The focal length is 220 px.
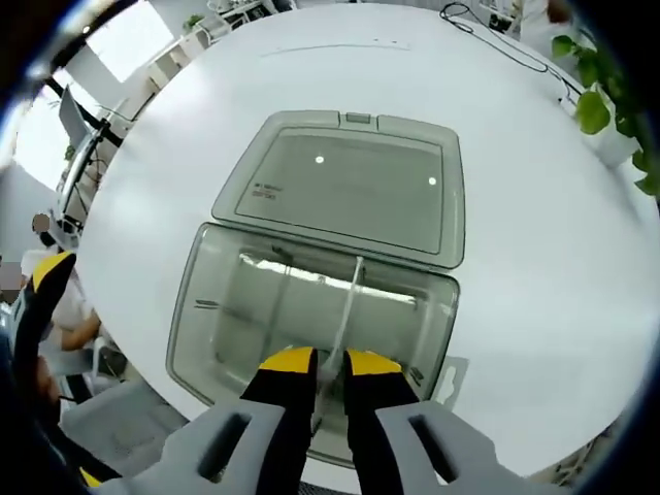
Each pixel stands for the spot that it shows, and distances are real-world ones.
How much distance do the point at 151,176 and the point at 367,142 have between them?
0.323 metres

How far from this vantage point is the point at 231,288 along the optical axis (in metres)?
0.161

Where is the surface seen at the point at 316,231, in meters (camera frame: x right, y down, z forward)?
(-0.009, -0.012, 0.127)

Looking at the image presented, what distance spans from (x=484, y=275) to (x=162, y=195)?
1.165 feet

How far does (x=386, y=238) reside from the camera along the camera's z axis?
4.80 inches

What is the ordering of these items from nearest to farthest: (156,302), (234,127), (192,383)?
(192,383) < (156,302) < (234,127)

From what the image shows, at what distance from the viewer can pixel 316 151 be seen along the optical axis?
15.2 centimetres

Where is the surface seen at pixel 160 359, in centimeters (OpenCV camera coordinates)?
(-18.1, 11.4, 15.8)

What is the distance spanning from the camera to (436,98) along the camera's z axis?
182 millimetres

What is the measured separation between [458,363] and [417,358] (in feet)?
0.141

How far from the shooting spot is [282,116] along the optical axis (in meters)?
0.165

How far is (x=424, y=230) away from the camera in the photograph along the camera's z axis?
0.119 metres

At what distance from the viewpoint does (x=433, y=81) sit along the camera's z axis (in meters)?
0.191

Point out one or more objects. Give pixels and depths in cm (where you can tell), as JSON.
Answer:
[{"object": "box", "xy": [206, 308], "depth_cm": 14.2}, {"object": "thin clear divider", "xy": [351, 293]}]

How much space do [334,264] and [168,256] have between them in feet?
0.596

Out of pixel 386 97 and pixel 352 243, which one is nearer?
pixel 352 243

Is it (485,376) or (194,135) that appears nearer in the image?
(485,376)

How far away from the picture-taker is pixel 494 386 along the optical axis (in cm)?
10.4
